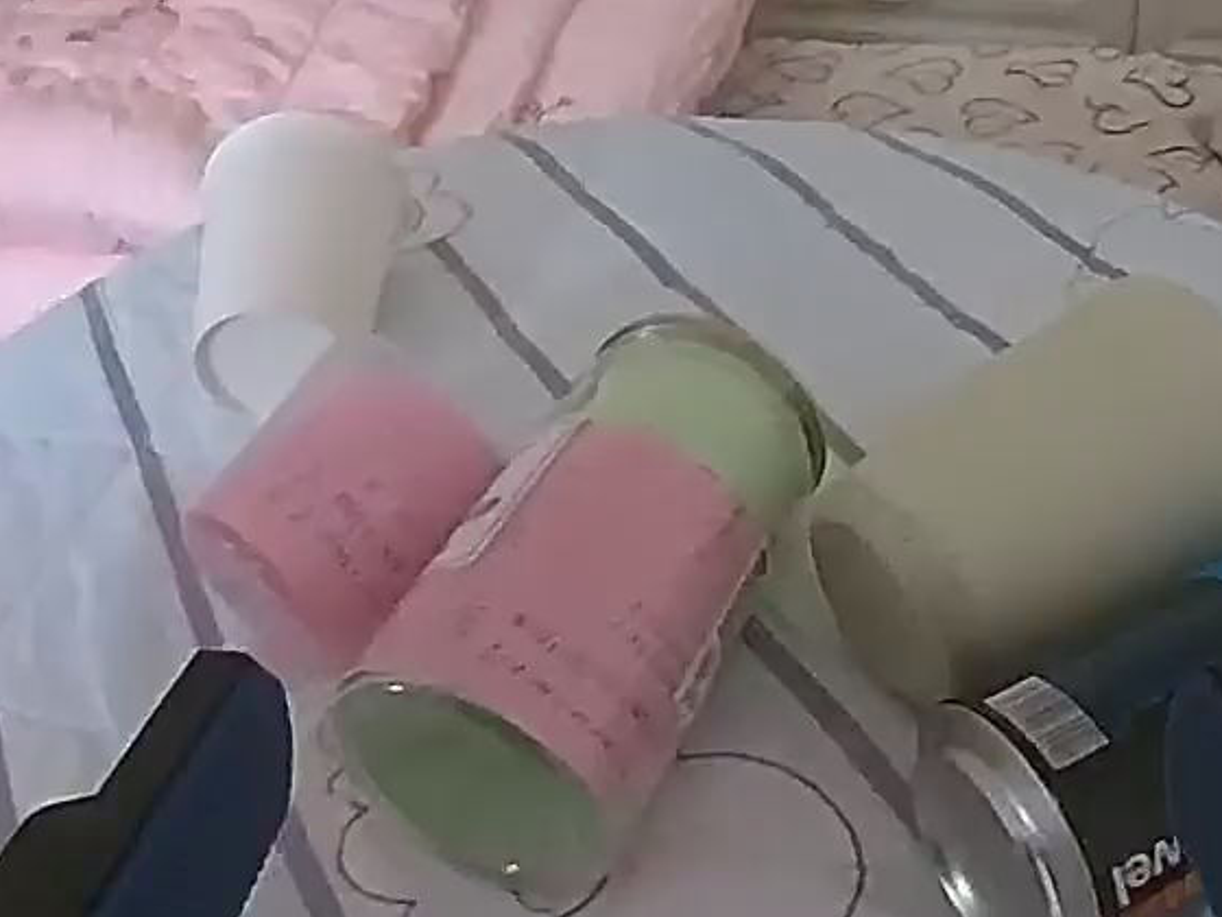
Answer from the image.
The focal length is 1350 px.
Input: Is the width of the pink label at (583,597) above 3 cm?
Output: Yes
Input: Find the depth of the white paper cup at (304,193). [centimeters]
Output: 40.6 cm
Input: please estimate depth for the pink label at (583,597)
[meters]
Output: 0.264 m
